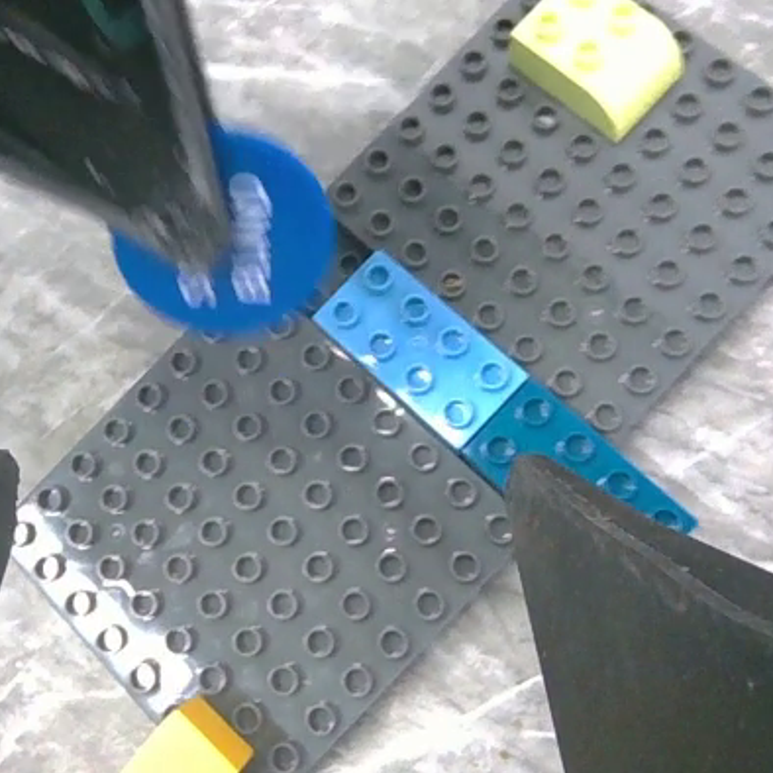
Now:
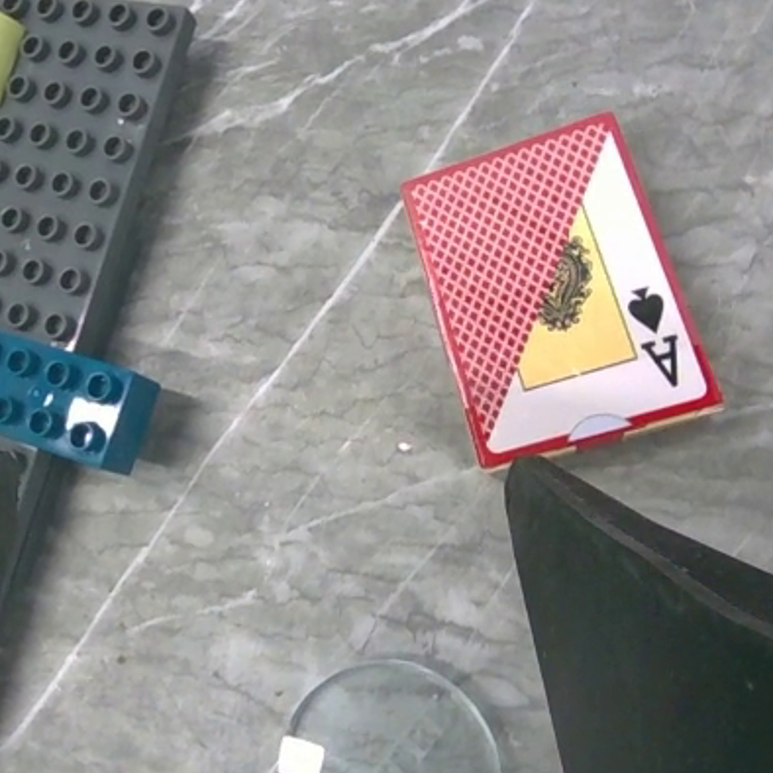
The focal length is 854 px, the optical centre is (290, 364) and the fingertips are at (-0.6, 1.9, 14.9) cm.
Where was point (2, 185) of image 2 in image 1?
[590, 232]
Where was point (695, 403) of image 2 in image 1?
out of view
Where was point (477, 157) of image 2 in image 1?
out of view
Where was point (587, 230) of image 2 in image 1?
out of view
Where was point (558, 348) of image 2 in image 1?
out of view
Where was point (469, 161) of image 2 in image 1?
out of view
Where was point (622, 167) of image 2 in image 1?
out of view
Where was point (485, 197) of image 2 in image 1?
out of view
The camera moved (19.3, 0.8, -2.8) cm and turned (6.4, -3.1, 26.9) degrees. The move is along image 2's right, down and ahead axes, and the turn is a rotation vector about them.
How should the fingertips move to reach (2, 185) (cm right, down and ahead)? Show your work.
Match in image 1: (590, 232)
Lens distortion: small
With the camera's turn undone = (590, 232) rotated by (-6.4, 3.1, -26.9) degrees = (564, 192)
Shift in x = 564 - 2 = 562 px
Pixels from centre = 564 - 290 = 274 px
Depth = (focal length * move right - pixels from centre * move ahead) / shift = (854 * 19.3 - 274 * (-2.8)) / 562 = (16482.2 - (-767.2)) / 562 = 17249.4 / 562 = 30.7 cm
Right of the camera = (x - centre x) * depth / focal length = (2 - 290) * 30.7 / 854 = -10.4 cm
Down from the camera = (y - centre y) * depth / focal length = (185 - 364) * 30.7 / 854 = -6.4 cm
Offset = (right, down, depth) - fingertips = (-10.4, -6.4, 30.7) - (-0.6, 1.9, 14.9) = (-9.8, -8.3, 15.8) cm
Between the fingers? no
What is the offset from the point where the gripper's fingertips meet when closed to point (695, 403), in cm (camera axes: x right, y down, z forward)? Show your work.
Match in image 1: out of view, so can't triangulate
Depth by eye ~ 22.3 cm
Right of the camera = (x - centre x) * depth / focal length = (695 - 290) * 22.3 / 854 = 10.6 cm
Down from the camera = (y - centre y) * depth / focal length = (403 - 364) * 22.3 / 854 = 1.0 cm
Offset = (right, down, depth) - fingertips = (10.6, 1.0, 22.3) - (-0.6, 1.9, 14.9) = (11.2, -0.9, 7.4) cm
Between the fingers? no
